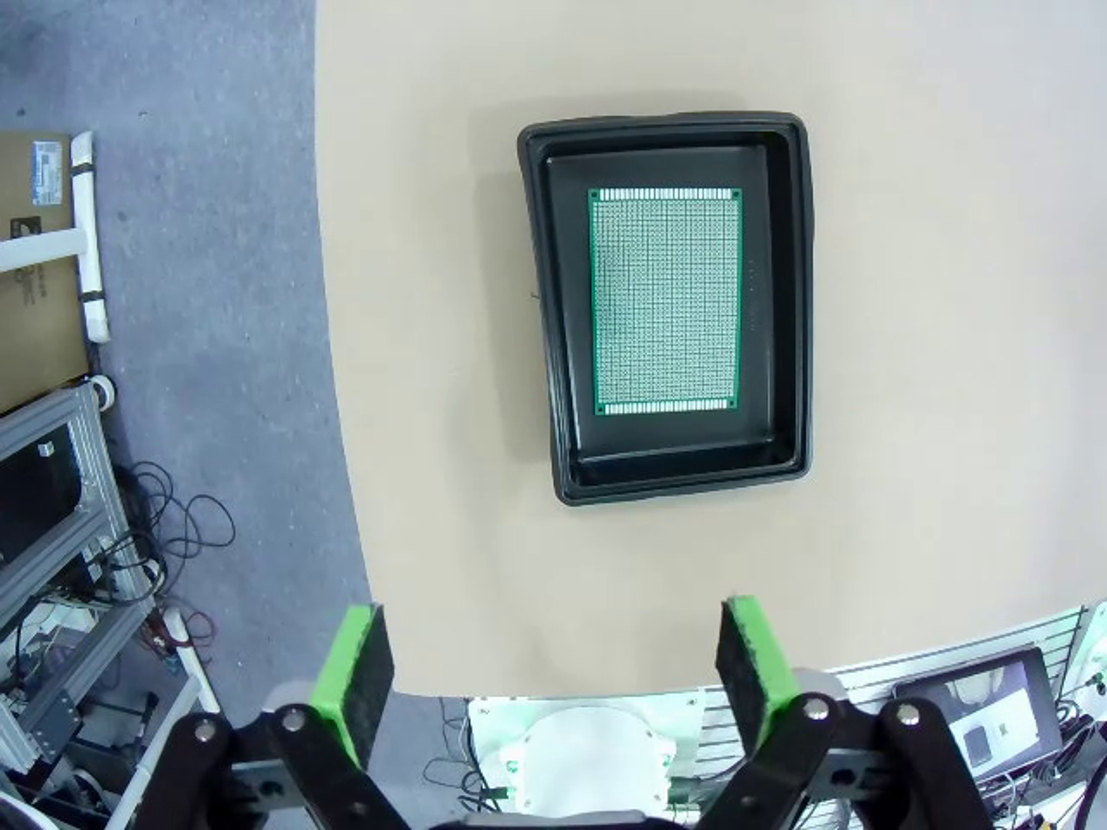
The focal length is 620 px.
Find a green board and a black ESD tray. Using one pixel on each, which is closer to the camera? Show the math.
Green board: pixel (666, 242), depth ≈ 30.5 cm
Black ESD tray: pixel (609, 457), depth ≈ 34.3 cm
Depths: 30.5 < 34.3
Answer: green board
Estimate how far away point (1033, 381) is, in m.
0.336
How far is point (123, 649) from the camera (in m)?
1.503
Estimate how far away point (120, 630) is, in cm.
114.5
